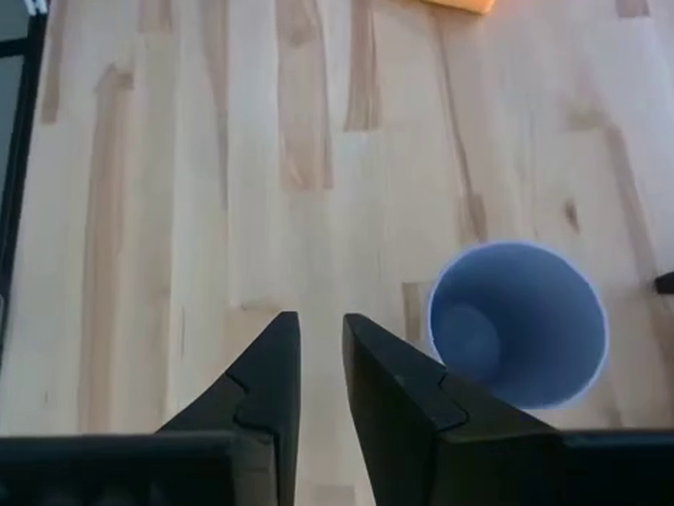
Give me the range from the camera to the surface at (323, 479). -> I'd estimate 0.317 m.
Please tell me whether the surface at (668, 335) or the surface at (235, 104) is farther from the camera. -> I'd go with the surface at (235, 104).
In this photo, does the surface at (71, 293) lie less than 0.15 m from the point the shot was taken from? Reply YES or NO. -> NO
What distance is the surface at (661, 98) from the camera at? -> 0.385 m from the camera.
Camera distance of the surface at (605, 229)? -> About 0.358 m from the camera.
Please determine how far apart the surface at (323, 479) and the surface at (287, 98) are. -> Best guess: 0.300 m.
